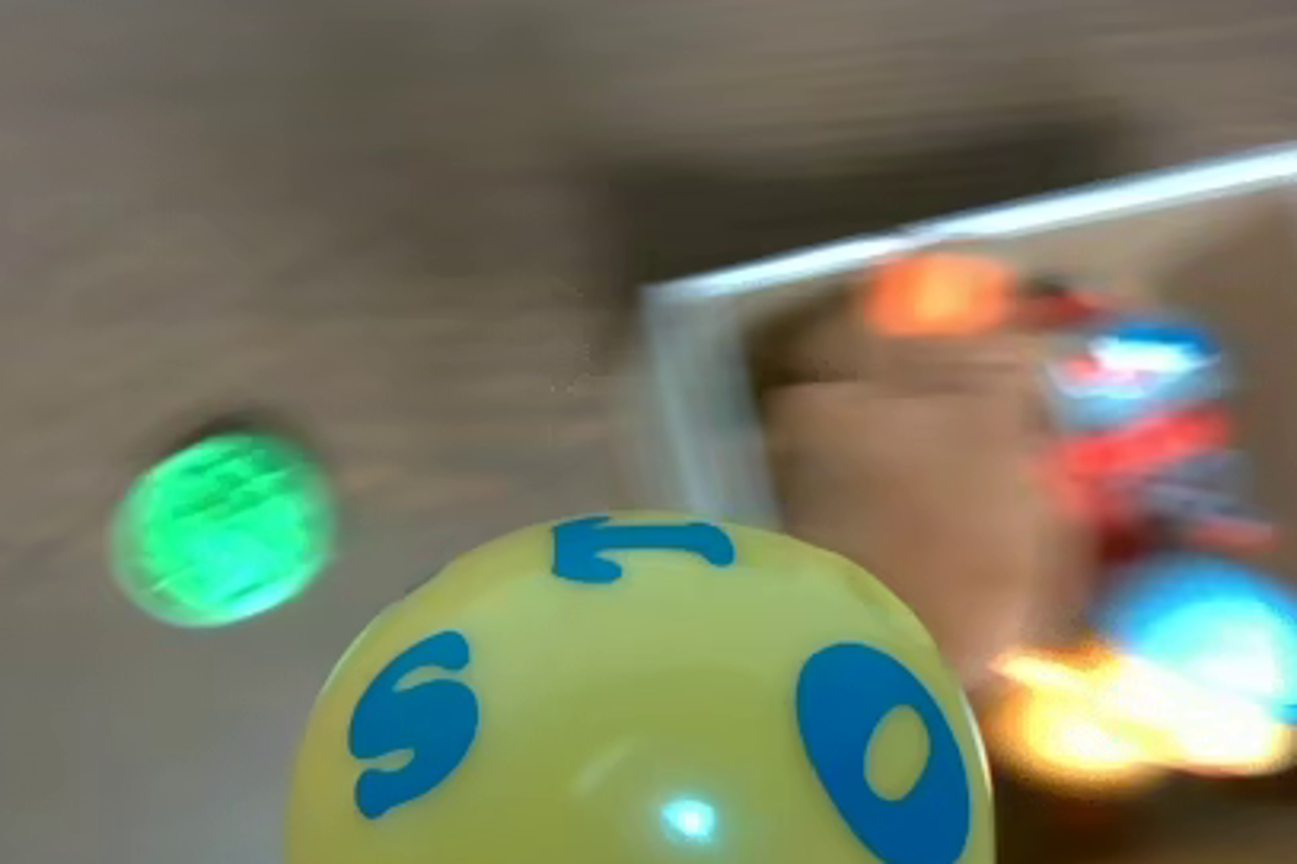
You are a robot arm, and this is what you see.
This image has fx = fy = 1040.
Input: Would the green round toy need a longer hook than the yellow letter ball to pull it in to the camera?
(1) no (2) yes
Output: 2
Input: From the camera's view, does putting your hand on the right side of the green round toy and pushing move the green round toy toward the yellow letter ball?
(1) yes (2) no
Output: 2
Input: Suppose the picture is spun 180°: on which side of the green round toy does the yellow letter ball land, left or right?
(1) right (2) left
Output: 2
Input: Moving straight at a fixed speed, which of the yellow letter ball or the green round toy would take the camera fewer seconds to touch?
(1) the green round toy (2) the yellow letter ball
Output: 2
